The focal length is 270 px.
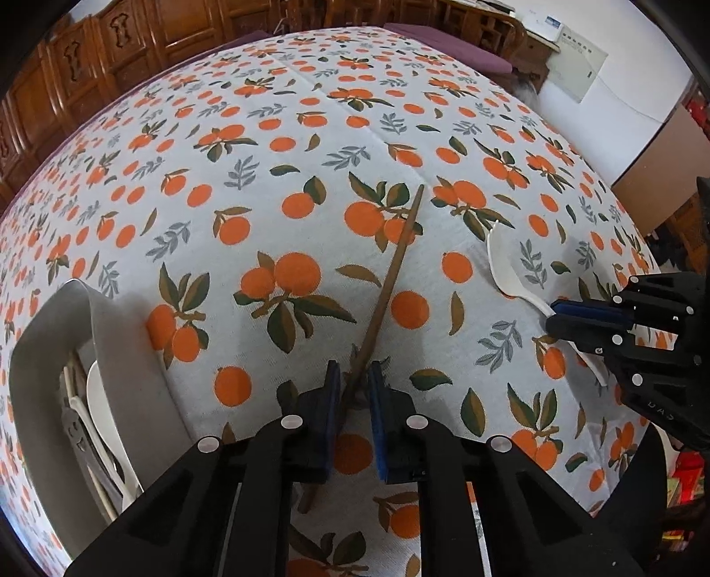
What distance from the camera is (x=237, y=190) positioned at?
0.166 metres

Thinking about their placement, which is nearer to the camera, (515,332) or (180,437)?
(180,437)

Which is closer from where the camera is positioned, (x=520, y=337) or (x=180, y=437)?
(x=180, y=437)

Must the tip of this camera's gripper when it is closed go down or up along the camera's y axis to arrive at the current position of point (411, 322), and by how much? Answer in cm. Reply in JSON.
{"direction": "up", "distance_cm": 2.4}

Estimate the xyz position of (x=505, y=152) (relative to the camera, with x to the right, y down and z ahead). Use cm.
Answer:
(14.7, -14.6, 20.7)

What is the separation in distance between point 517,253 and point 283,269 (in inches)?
6.03

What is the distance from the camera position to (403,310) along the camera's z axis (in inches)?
5.63

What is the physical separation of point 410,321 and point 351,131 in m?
0.165

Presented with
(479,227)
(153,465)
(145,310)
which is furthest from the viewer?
(479,227)

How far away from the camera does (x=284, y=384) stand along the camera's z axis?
126mm

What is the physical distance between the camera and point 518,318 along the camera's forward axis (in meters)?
0.146

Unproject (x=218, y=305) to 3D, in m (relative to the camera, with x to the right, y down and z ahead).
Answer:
(-0.075, 0.002, 0.137)

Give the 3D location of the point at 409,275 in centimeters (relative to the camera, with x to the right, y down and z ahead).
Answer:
(3.1, -1.5, 15.0)

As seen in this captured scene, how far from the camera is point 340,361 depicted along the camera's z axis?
0.432 feet

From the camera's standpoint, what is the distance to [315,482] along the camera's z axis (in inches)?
2.62

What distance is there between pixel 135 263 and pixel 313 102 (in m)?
0.213

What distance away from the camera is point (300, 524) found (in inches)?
3.94

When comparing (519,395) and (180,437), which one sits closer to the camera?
(180,437)

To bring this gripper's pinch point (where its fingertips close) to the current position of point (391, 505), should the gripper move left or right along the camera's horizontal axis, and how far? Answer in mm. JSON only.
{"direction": "right", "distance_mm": 19}

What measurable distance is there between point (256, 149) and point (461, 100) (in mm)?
243

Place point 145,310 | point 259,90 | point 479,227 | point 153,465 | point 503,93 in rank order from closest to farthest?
point 153,465 < point 145,310 < point 479,227 < point 259,90 < point 503,93

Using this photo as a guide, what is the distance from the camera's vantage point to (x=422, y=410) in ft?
0.411

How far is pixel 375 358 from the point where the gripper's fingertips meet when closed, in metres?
0.013

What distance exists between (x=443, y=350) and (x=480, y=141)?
0.205 m

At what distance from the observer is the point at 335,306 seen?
142 millimetres

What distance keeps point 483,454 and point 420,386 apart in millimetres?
63

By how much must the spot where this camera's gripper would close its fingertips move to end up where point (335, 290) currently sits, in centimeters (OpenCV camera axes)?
(-1.0, -4.1, 1.4)
